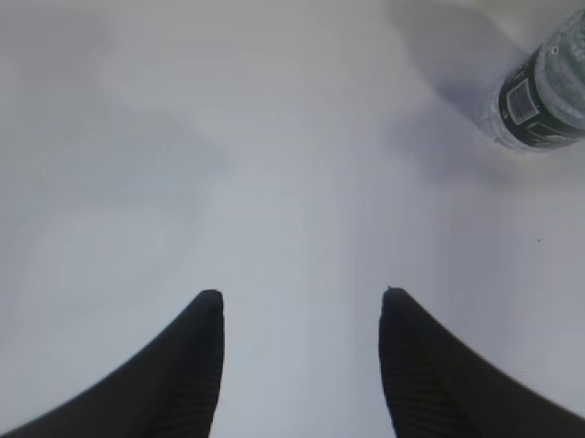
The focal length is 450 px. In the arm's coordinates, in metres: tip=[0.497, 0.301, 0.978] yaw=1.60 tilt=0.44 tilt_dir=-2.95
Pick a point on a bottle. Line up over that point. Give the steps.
Bottle: pixel (537, 109)
Spot straight below the gripper: (318, 267)
Error right in the image ≈ 0.119 m
Error up in the image ≈ 0.093 m
Image right, in the arm's axes = (cos(yaw), sin(yaw)) = (cos(1.60), sin(1.60)) = (-0.029, 1.000)
Image up, in the arm's axes = (-sin(yaw), cos(yaw)) = (-1.000, -0.029)
Move = error right × image right + error up × image up = 0.119 × (-0.029, 1.000) + 0.093 × (-1.000, -0.029) = (-0.096, 0.116) m
New position = tip + move = (0.497, 0.301) + (-0.096, 0.116) = (0.401, 0.417) m
Length of the move = √((-0.096)² + 0.116²) = 0.151 m
Already lined up (within 0.02 m)? 0.151 ≥ 0.02, so no
